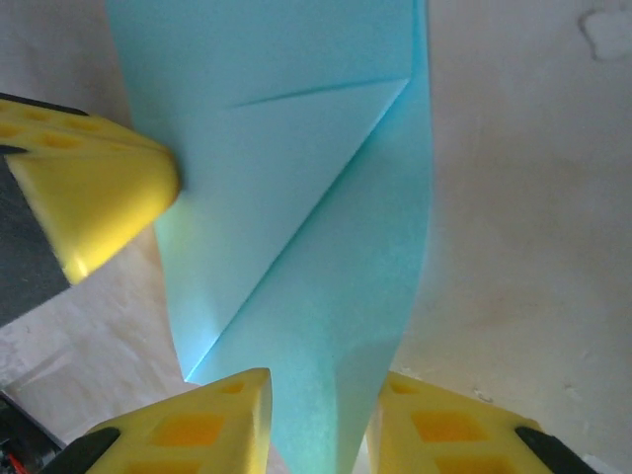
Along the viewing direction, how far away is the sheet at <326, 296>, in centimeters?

Around 10.2 centimeters.

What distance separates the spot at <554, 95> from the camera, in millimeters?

Around 63 millimeters.

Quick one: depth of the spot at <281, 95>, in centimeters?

Around 9.3 centimeters.

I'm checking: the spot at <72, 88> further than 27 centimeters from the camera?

No.

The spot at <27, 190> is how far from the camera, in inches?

Around 3.4 inches.

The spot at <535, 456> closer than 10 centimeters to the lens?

Yes.

